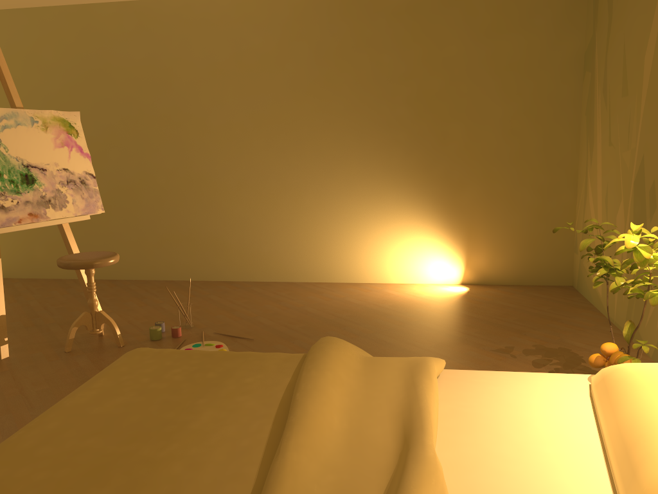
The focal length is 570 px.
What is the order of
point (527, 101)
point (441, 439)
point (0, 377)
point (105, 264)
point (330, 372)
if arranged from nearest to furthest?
point (441, 439) → point (330, 372) → point (0, 377) → point (105, 264) → point (527, 101)

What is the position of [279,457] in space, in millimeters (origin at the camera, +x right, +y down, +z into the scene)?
(-111, 467, 1265)

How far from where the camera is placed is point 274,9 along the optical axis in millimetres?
4606

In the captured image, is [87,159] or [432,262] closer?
[87,159]

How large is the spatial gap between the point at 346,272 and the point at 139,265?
190cm

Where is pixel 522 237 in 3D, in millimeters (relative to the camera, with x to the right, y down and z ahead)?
(1566, -76, 4620)

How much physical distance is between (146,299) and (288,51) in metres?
2.30

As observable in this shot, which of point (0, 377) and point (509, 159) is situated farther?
point (509, 159)

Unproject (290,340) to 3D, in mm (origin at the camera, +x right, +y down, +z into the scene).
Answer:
(-234, 571, 3481)

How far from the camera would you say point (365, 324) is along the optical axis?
3.76 meters

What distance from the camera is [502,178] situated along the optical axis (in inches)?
180

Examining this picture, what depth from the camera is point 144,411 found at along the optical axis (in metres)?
1.64

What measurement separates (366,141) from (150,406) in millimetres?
3393

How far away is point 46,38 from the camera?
494 cm

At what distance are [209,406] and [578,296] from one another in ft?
11.4

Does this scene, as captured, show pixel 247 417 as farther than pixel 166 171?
No

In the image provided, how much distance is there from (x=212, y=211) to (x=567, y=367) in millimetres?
3178

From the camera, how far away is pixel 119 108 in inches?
195

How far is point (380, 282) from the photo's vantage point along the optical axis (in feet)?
16.0

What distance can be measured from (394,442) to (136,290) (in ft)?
12.6

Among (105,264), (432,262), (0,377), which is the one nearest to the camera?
(0,377)

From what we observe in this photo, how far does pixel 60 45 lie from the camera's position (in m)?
4.94

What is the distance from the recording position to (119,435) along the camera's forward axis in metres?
1.51
